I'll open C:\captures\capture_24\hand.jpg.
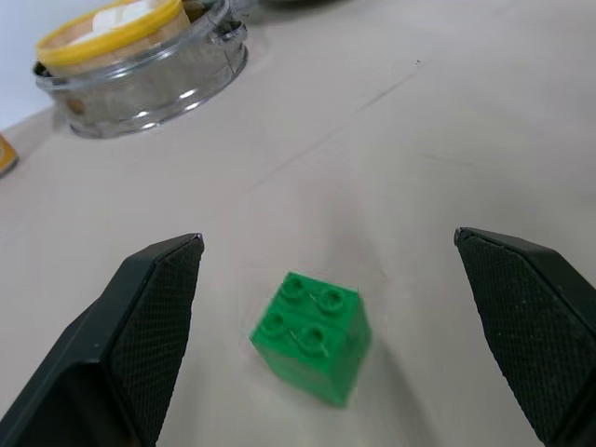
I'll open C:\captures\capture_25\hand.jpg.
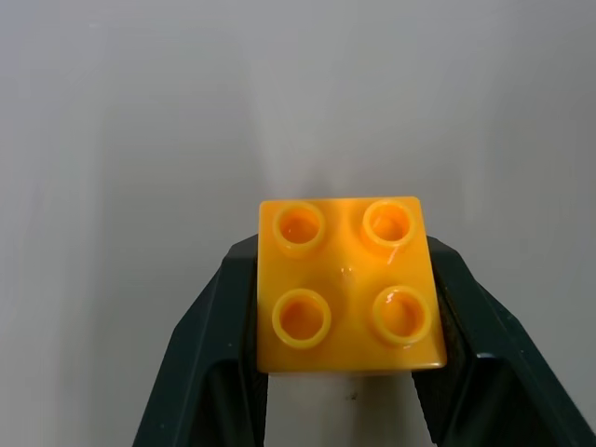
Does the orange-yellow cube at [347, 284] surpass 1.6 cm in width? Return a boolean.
True

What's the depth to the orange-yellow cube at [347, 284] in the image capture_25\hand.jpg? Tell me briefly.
About 7.0 cm from the camera.

